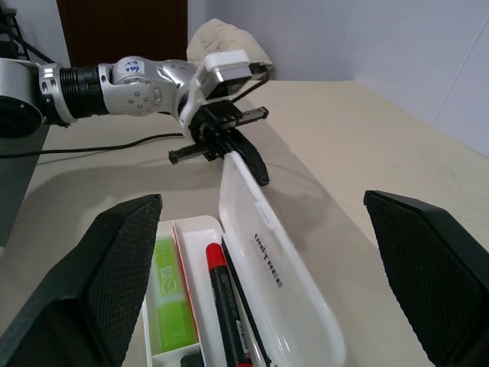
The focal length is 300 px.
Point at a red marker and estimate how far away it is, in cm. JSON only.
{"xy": [237, 351], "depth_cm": 22.4}
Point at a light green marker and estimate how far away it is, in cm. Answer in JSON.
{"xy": [176, 320], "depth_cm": 23.8}
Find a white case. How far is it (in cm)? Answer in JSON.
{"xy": [279, 284], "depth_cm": 23.7}
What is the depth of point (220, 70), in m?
0.289
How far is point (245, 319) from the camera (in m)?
0.258
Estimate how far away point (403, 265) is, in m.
0.080
